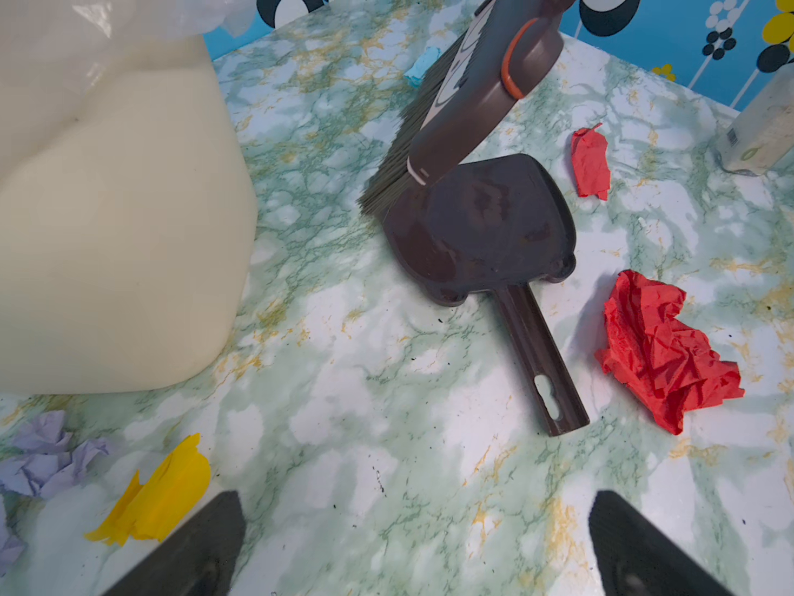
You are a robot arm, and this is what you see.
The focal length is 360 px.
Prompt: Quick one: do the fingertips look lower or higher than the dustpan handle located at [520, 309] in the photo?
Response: The fingertips are lower in the photo.

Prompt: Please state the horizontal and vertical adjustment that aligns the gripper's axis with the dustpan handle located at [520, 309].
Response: In the gripper's frame, pointing the fingers straight at the dustpan handle located at [520, 309] calls for a shift of 8.2 centimeters to the right and 4.0 centimeters down.

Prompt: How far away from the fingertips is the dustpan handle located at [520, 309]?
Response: Measured from the fingertips, the dustpan handle located at [520, 309] is 20.0 centimeters away.

